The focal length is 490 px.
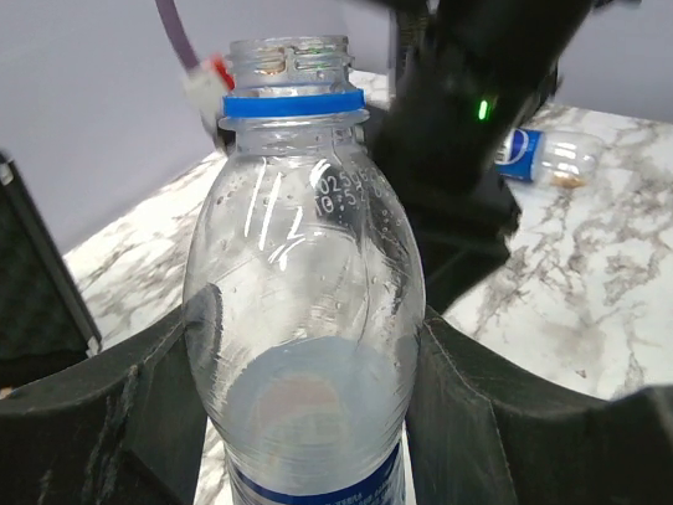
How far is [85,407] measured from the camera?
0.065 metres

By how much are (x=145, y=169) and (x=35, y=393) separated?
685 millimetres

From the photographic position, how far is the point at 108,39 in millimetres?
597

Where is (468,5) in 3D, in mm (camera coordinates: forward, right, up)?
(182, 50, 94)

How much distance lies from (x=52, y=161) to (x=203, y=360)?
60.7 centimetres

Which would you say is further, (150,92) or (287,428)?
(150,92)

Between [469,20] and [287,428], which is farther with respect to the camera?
[469,20]

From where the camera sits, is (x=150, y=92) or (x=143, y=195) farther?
(x=143, y=195)

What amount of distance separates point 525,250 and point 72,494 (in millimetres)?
505

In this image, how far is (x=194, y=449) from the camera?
0.117m

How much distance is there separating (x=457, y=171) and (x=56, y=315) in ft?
1.244

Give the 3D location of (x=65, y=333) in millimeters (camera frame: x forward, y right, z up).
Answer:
(436, -246, -73)

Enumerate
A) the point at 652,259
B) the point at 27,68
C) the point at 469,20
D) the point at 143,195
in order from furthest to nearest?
the point at 143,195, the point at 27,68, the point at 652,259, the point at 469,20

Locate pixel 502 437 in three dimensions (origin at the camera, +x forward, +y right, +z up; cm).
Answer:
(6.2, 2.1, -2.3)

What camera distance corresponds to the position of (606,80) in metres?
0.679

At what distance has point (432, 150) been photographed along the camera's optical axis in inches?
8.42

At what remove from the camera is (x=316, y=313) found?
0.096 metres

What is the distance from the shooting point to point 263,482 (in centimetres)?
10.8

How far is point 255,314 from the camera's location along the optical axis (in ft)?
0.318

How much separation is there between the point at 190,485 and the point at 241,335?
4.4 cm

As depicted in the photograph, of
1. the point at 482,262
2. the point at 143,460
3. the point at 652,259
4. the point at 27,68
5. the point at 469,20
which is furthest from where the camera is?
the point at 27,68

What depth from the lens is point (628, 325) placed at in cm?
42.6

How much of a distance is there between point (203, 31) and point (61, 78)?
0.214 metres
